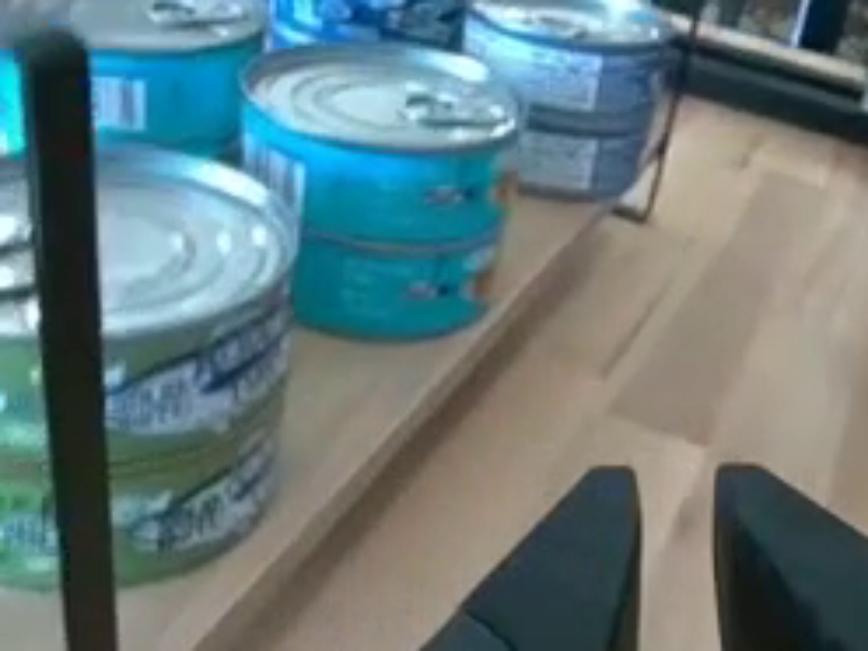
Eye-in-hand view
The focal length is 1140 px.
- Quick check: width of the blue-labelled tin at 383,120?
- The blue-labelled tin at 383,120: about 75 mm.
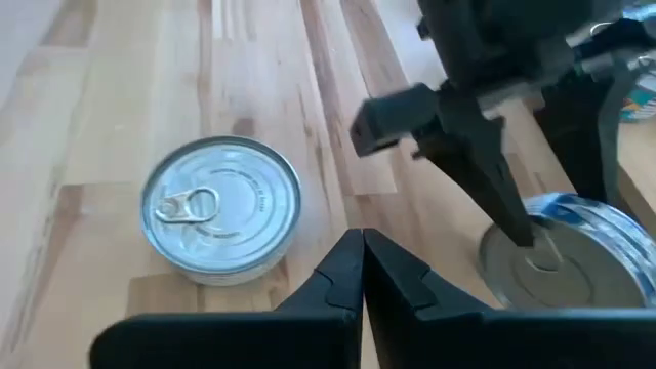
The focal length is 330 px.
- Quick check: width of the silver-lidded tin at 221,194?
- The silver-lidded tin at 221,194: about 83 mm.
